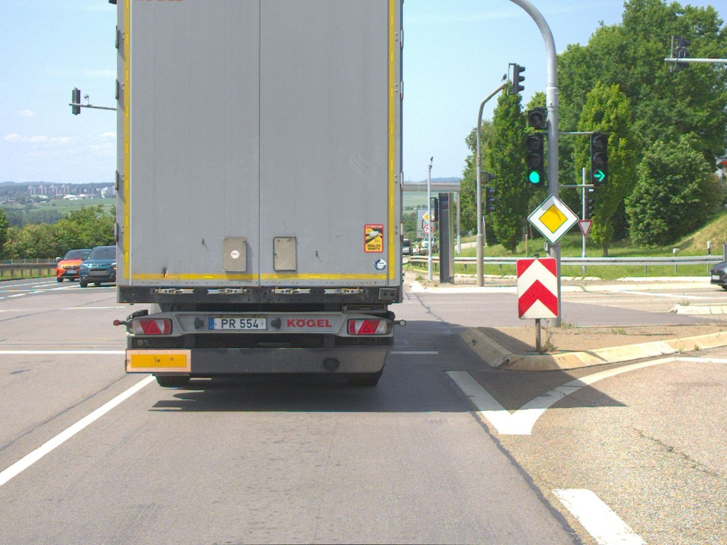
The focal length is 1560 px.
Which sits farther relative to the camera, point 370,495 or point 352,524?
point 370,495

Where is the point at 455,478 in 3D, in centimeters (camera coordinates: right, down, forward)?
(59, 132, 1007)

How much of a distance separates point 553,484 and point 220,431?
12.6ft

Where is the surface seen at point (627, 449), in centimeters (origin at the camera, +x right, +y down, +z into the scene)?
(199, 133, 1179)

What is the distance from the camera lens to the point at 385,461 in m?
10.9

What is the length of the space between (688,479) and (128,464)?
376 centimetres

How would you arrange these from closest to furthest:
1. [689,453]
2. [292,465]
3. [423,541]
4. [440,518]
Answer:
1. [423,541]
2. [440,518]
3. [292,465]
4. [689,453]

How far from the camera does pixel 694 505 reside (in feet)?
30.6

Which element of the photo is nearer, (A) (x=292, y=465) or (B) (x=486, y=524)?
(B) (x=486, y=524)

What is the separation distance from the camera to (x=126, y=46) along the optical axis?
42.4 ft

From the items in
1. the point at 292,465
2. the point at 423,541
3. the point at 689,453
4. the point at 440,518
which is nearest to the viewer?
the point at 423,541

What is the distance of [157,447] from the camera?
11699 millimetres

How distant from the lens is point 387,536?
812 cm

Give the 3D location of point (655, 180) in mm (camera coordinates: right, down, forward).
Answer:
(14172, -4460, 75733)

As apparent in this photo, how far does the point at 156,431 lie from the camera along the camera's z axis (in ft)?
42.1

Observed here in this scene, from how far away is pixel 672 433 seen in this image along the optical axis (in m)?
12.9

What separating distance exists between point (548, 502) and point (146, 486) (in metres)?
2.49

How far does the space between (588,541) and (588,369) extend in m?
11.2

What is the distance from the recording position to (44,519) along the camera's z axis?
8504mm

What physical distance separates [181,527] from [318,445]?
347 centimetres

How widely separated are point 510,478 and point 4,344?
1465cm

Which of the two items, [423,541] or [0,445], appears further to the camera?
[0,445]

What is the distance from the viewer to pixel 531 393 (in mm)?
16142
